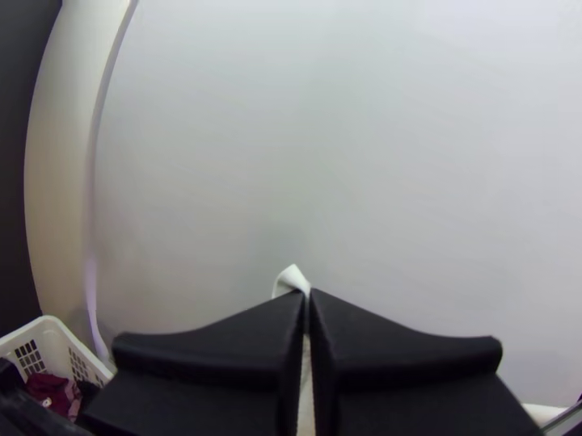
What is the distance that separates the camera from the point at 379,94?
0.377 metres

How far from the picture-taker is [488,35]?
0.291 meters

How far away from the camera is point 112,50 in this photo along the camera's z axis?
49.1 cm

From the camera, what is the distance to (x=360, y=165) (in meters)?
0.412

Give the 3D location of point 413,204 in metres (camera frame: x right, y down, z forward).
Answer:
(0.188, -0.021, 0.401)

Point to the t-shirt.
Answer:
[291, 278]

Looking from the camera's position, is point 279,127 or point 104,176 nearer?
point 279,127

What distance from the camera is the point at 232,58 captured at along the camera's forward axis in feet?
1.406

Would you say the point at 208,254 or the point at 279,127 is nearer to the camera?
the point at 279,127

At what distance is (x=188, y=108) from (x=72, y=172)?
0.467 meters

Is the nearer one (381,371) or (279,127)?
(381,371)

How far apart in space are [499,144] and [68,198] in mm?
1047

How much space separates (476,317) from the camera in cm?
40.4

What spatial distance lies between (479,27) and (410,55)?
145 millimetres

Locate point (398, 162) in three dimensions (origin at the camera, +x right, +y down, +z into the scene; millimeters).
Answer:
(162, -84, 393)

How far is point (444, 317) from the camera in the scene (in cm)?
42.3

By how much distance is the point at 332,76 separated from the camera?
39.1 centimetres

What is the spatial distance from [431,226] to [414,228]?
28 mm
